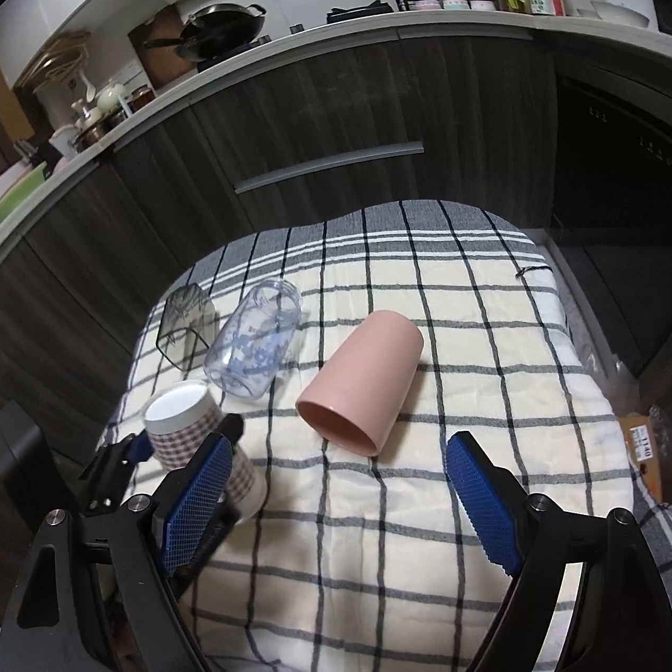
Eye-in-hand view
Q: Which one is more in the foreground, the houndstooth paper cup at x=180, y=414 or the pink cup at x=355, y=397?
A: houndstooth paper cup
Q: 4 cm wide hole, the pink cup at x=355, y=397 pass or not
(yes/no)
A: no
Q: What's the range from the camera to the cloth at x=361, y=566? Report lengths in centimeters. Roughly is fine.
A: 20
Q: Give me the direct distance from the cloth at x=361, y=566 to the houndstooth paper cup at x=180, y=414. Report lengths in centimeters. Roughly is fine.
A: 17
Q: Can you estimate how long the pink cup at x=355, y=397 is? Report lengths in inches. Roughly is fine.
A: 5
